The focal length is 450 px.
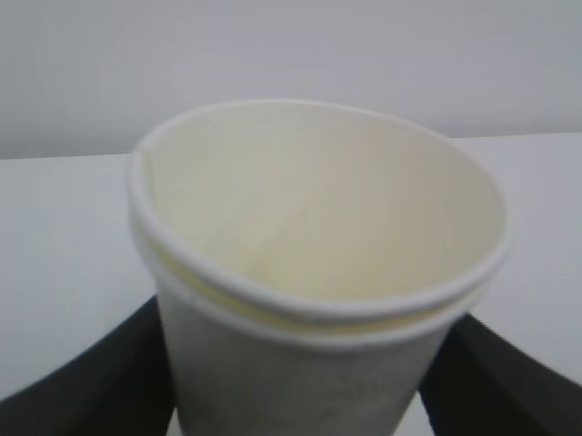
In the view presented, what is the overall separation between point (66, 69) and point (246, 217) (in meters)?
0.214

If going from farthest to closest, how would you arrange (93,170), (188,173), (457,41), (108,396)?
1. (457,41)
2. (93,170)
3. (188,173)
4. (108,396)

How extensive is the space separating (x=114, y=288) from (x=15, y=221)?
2.70 inches

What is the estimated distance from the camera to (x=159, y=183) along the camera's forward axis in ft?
0.292

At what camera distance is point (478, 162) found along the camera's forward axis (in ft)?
0.993

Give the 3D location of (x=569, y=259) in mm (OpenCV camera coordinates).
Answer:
(138, 28, 224)

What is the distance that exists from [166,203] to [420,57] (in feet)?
0.954

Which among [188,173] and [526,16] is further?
[526,16]

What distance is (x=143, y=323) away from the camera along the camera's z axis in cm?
9.7

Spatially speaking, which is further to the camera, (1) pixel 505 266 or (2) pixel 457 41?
(2) pixel 457 41

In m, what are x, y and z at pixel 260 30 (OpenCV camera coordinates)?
(-0.020, -0.111, 0.287)

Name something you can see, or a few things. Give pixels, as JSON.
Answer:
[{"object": "cup", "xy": [309, 273]}]

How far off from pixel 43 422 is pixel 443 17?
1.099 feet

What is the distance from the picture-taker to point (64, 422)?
0.063 metres

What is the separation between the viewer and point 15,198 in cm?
22.1

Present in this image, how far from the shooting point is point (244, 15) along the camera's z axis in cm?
27.9

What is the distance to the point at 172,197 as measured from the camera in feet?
0.306

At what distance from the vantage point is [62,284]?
0.174 meters
